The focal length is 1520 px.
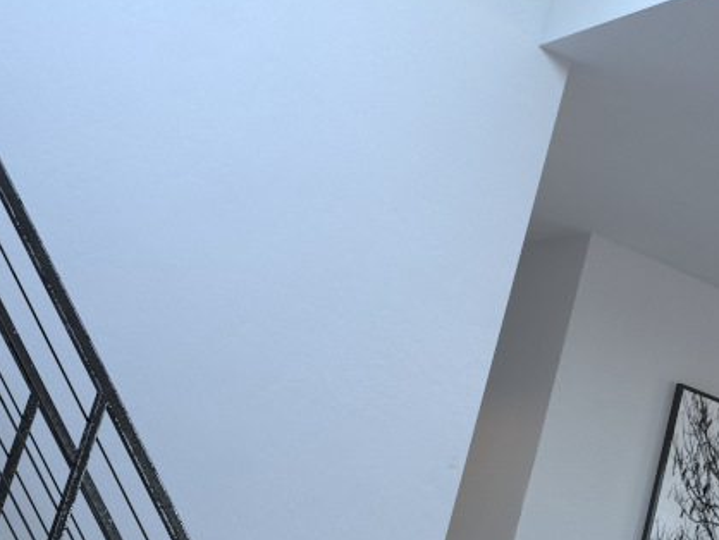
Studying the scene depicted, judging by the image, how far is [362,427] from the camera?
483 centimetres

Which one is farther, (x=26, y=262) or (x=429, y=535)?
(x=429, y=535)

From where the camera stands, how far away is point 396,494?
16.0 feet

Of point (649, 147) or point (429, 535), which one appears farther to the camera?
point (649, 147)

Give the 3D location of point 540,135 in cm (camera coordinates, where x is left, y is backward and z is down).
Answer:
(-63, -521, -47)

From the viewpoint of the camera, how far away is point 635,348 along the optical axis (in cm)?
732

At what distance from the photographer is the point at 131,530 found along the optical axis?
447cm

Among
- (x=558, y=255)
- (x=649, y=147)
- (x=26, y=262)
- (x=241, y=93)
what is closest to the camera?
(x=26, y=262)

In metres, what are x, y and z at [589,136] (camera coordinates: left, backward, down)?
(-0.91, -5.97, -0.53)

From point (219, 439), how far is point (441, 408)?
2.50 ft

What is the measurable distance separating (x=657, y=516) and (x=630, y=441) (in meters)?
0.38

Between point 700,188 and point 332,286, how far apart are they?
206 centimetres

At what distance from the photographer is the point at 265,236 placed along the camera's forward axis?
15.5 feet

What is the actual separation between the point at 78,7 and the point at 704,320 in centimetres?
408

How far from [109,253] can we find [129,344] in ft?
0.89

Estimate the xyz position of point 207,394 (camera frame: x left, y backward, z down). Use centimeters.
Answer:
(45, -460, 37)

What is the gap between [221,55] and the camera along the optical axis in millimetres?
4694

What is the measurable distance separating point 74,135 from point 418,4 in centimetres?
125

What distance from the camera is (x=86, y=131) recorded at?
177 inches

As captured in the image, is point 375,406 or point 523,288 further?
point 523,288

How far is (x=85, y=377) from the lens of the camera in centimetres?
444

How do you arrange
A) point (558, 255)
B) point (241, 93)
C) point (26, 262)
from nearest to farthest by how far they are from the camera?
point (26, 262) → point (241, 93) → point (558, 255)

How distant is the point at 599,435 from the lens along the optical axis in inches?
283
